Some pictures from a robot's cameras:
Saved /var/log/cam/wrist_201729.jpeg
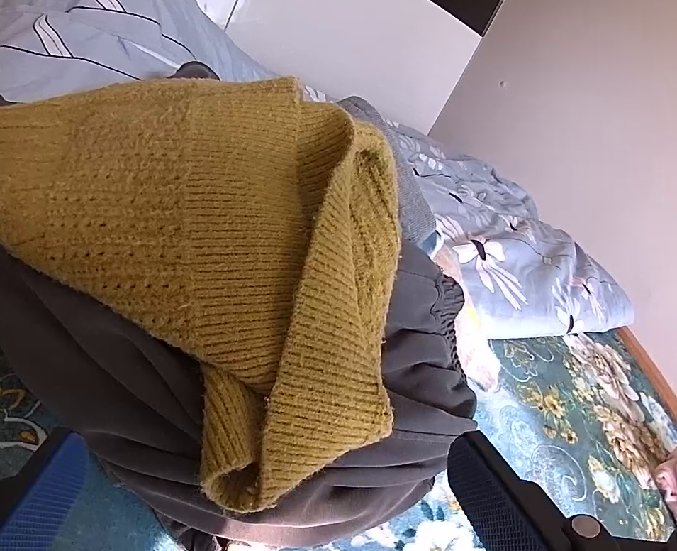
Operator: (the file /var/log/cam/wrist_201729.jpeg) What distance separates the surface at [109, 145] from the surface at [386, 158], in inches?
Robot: 7.4
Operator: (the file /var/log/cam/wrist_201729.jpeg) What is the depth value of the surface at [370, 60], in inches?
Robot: 62.5
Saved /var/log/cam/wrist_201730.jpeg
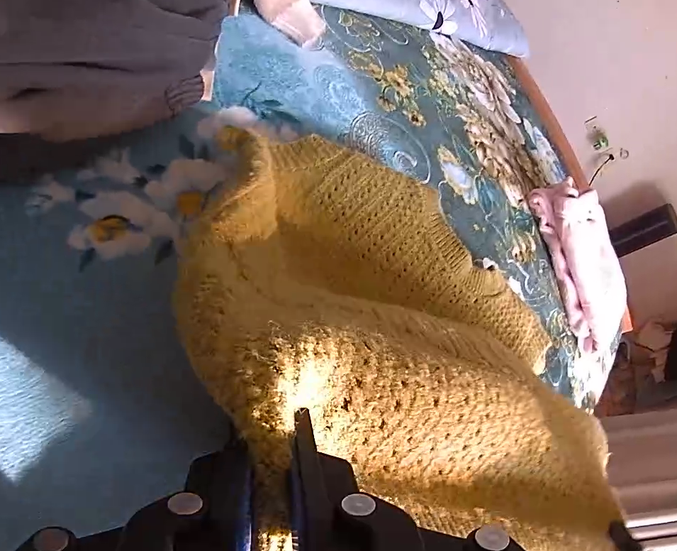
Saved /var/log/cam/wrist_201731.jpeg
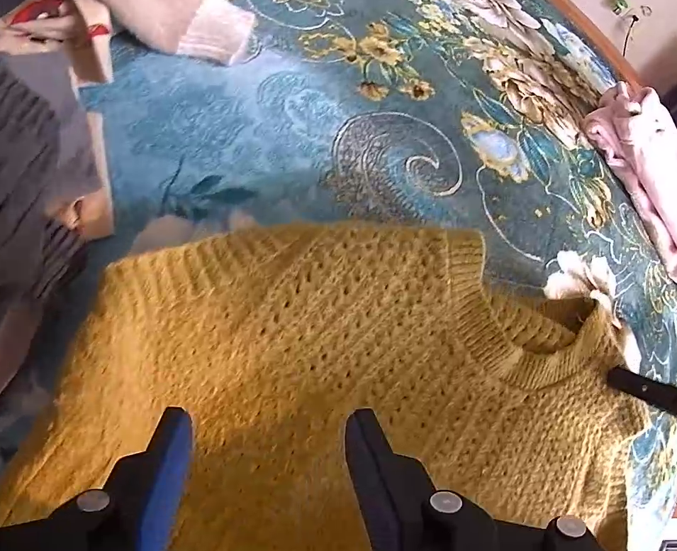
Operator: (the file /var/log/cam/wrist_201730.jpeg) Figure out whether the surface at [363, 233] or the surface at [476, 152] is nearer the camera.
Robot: surface at [363, 233]
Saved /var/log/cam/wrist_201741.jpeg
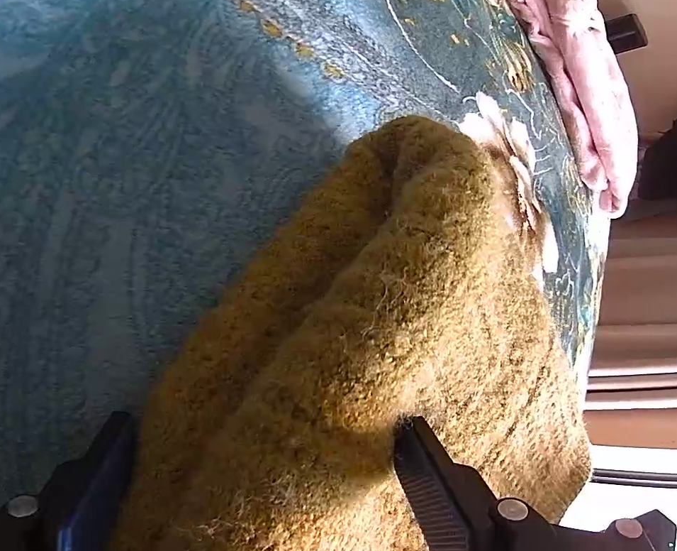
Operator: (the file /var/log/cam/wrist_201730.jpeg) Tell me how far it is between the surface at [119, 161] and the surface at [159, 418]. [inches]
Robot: 7.1
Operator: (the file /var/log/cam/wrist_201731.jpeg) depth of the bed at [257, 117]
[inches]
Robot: 12.1
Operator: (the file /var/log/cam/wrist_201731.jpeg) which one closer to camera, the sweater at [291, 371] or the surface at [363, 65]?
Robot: sweater at [291, 371]
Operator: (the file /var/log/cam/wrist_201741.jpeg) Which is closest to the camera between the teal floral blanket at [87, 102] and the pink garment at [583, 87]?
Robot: teal floral blanket
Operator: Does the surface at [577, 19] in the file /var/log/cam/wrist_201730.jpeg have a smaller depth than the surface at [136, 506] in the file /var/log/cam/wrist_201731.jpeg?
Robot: no
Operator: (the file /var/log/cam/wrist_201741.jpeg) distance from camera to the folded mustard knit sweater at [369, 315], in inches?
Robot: 4.1
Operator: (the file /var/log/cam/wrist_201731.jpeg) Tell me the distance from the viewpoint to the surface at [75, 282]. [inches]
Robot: 8.5
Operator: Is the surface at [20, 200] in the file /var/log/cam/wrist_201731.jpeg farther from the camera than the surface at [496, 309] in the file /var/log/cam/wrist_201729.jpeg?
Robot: no
